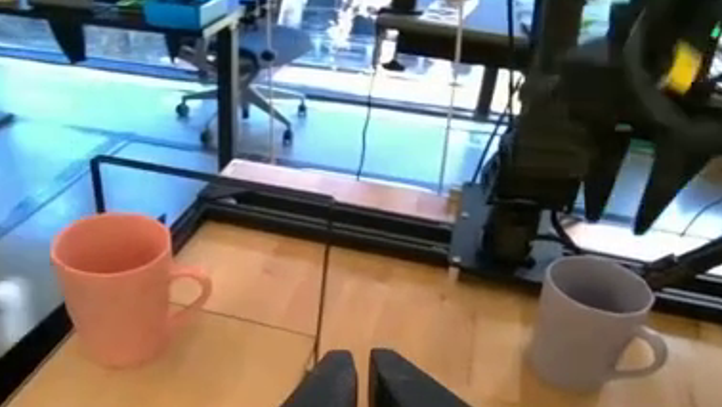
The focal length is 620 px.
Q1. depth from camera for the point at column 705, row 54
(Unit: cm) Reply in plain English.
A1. Seen from the camera, the point at column 705, row 54 lies at a depth of 41 cm.

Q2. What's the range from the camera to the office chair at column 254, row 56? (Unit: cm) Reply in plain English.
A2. The camera is separated from the office chair at column 254, row 56 by 268 cm.

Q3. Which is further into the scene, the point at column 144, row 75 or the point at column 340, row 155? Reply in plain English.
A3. Out of the point at column 144, row 75 and the point at column 340, row 155, the one further from the camera is the point at column 144, row 75.

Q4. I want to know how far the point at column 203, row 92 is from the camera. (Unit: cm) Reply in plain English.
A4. The image puts the point at column 203, row 92 at a depth of 347 cm.

